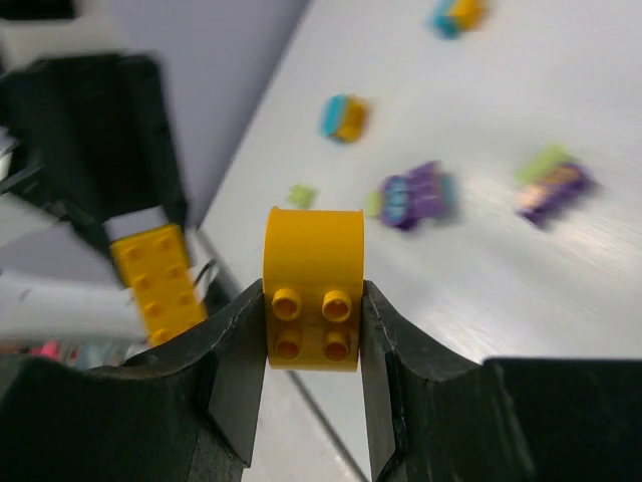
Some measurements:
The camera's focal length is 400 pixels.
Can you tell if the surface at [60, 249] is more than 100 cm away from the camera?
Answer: No
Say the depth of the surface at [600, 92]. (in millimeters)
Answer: Roughly 355 mm
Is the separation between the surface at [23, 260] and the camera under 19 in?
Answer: No
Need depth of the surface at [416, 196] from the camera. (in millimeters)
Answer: Roughly 427 mm
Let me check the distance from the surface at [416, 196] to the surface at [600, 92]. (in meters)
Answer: Roughly 0.190 m
